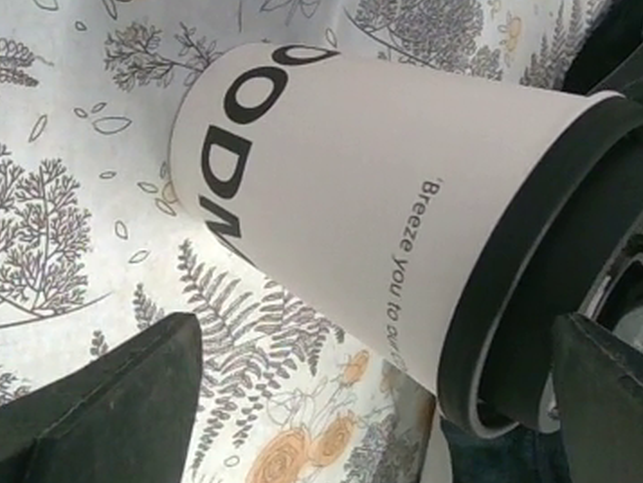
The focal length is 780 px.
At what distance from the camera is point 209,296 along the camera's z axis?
266mm

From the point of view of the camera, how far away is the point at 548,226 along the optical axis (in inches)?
5.98

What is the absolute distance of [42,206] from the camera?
0.203 meters

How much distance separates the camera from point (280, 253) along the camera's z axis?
0.661 ft

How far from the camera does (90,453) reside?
0.319ft

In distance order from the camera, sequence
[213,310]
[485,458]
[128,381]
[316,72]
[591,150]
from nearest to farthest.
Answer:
[128,381], [591,150], [316,72], [213,310], [485,458]

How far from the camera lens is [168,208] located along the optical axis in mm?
236

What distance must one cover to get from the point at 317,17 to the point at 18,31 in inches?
4.03

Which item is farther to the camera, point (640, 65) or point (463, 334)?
point (640, 65)

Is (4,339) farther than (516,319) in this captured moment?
Yes

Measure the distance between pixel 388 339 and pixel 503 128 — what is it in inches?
2.15

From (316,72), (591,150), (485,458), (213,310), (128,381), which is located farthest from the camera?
(485,458)

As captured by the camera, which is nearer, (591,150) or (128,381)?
(128,381)

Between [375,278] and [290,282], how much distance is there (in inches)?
1.48

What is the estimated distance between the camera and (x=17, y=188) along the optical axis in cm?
19.6

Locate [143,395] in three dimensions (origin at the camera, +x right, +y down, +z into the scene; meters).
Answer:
(-0.026, 0.022, 0.117)

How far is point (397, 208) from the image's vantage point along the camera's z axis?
0.172 metres

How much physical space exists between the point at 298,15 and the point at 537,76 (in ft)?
0.639

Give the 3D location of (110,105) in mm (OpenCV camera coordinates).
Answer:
(-54, -36, 206)

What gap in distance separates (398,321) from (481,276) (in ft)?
0.083

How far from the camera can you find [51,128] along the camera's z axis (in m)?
0.196

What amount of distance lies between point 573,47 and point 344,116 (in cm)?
27.9

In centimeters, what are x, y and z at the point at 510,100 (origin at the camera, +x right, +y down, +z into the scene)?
(4.4, -3.3, 17.7)
